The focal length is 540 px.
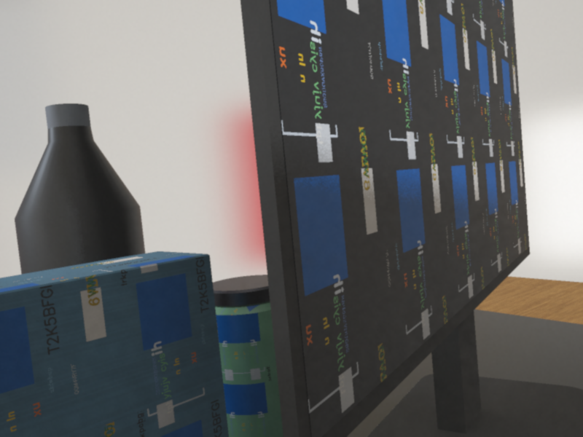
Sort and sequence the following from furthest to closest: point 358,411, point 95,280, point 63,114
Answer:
point 63,114 → point 358,411 → point 95,280

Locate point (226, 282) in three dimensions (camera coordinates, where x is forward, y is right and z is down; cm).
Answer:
(50.8, -6.1, 6.0)

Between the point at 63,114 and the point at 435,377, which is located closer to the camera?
the point at 63,114

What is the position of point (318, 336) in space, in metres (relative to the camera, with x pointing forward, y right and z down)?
(0.242, 0.012, 0.053)

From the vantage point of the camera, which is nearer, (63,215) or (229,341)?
(63,215)

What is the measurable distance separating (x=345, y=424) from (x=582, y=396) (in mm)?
368

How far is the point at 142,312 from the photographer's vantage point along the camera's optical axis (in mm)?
264

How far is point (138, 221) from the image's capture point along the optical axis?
40.3 cm

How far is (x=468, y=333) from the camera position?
490 mm

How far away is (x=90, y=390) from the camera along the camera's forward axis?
246 millimetres

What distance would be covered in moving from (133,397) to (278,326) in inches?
3.48

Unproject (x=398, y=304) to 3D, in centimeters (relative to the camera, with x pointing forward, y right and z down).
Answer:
(32.4, 6.4, 5.1)

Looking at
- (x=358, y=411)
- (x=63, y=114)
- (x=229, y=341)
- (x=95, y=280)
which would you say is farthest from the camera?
(x=229, y=341)

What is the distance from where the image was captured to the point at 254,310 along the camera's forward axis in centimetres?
46.4

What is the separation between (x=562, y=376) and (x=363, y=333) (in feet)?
1.40

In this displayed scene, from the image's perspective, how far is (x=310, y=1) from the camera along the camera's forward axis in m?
0.25

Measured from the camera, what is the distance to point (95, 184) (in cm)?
38.0

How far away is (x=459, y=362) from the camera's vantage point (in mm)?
464

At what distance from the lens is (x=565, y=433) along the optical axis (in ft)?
1.48

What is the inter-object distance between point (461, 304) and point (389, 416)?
0.15 metres

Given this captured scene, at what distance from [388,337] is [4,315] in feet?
0.64

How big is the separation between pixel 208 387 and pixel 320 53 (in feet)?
0.59
